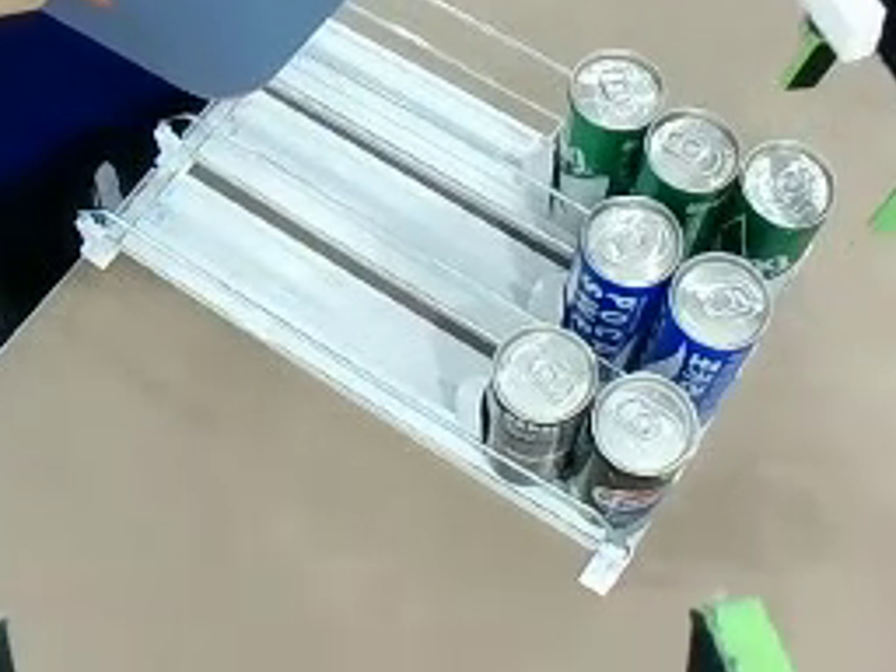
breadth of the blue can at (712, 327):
1.9 inches
